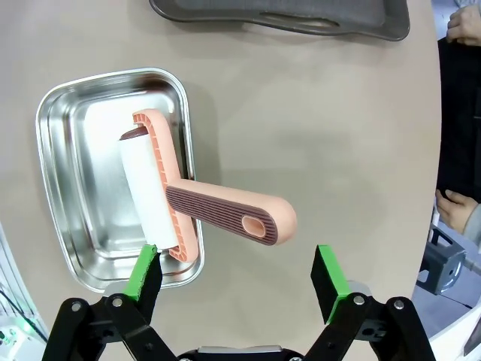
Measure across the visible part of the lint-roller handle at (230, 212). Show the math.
Actual span ≈ 2.4 cm
Endpoints: (227, 230), (235, 189)
Apparent span = √((235 - 227)² + (230 - 189)²) = 42 px
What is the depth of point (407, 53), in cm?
28.2
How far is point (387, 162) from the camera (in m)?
0.311
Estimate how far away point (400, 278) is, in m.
0.372
